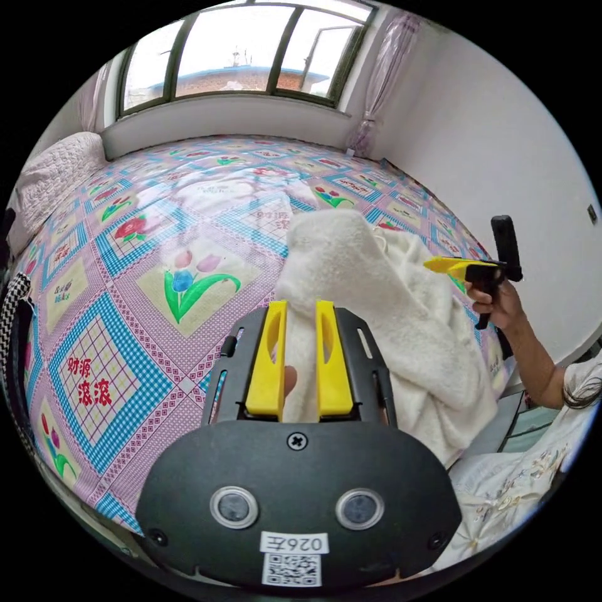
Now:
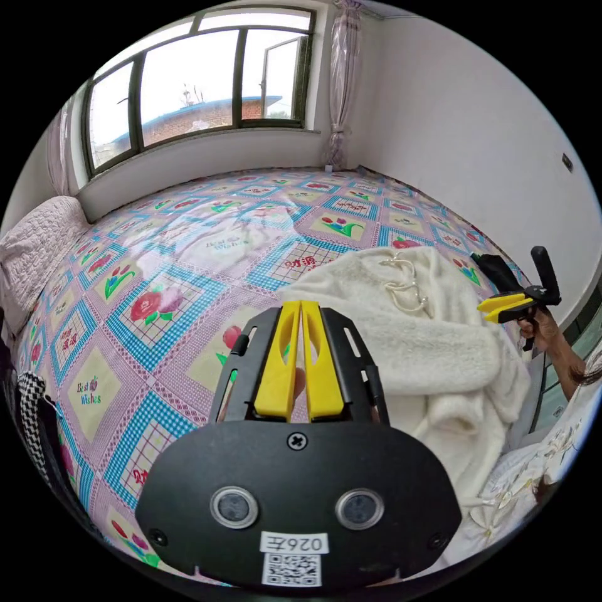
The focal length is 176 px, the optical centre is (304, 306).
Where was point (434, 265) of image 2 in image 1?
[411, 250]
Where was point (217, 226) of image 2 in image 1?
[215, 175]
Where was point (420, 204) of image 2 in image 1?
[431, 207]
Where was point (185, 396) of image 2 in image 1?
[128, 298]
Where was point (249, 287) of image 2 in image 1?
[216, 225]
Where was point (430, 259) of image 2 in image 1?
[410, 245]
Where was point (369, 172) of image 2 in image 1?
[391, 167]
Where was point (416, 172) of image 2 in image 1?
[437, 177]
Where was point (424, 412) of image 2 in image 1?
hidden
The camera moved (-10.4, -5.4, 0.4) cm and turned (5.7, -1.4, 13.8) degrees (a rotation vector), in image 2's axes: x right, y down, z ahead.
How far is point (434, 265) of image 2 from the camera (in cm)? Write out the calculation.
Match in image 1: (411, 250)
Lens distortion: too large to triangulate
Depth ≈ 38.7 cm
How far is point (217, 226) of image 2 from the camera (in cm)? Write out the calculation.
Match in image 1: (215, 175)
Lens distortion: too large to triangulate
Depth ≈ 51.1 cm
